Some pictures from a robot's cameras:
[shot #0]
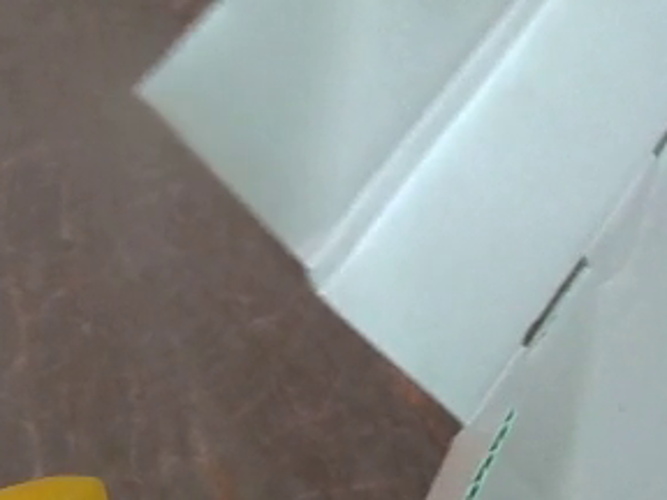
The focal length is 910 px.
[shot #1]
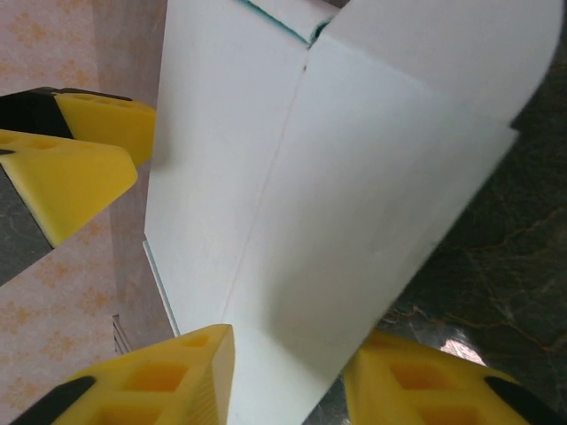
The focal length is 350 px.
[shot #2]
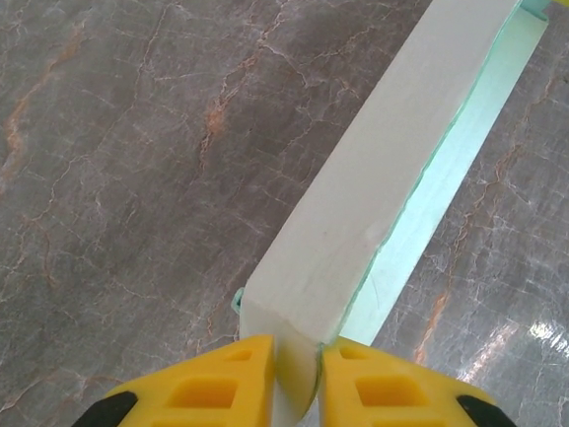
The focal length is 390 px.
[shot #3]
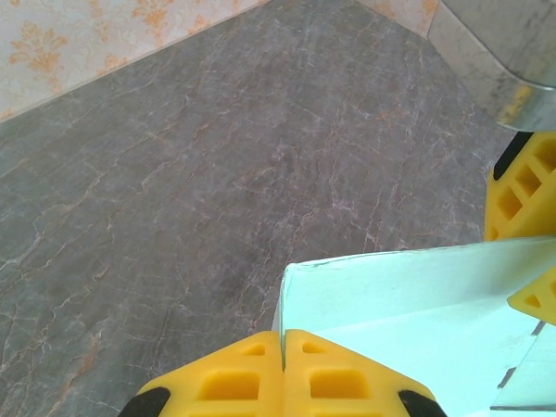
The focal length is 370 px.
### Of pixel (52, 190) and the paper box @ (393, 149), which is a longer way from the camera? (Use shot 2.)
pixel (52, 190)

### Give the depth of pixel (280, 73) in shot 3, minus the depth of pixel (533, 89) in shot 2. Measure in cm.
20.4 cm

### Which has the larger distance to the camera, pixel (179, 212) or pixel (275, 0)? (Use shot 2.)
pixel (275, 0)

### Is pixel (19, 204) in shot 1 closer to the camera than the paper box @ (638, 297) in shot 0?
yes

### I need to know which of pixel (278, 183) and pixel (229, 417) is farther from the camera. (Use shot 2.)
pixel (278, 183)

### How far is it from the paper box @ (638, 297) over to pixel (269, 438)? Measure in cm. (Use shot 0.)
25.7 cm

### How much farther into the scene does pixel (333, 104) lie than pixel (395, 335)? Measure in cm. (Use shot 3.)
30.4 cm

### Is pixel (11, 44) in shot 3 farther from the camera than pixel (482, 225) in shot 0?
yes

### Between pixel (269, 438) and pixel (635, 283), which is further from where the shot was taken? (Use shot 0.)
pixel (269, 438)

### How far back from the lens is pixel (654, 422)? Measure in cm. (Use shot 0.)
20.6 cm

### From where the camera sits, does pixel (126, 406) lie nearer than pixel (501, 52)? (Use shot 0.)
no

